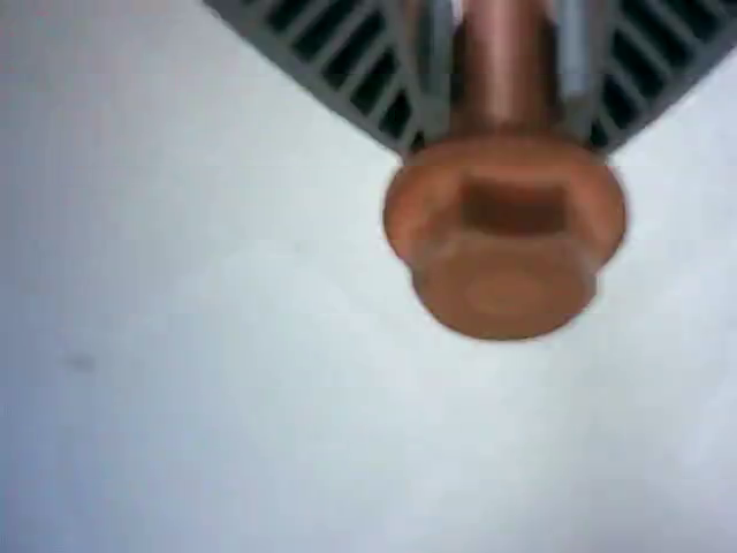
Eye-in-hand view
The range from the camera to the surface at (82, 250) is 17.5 cm.
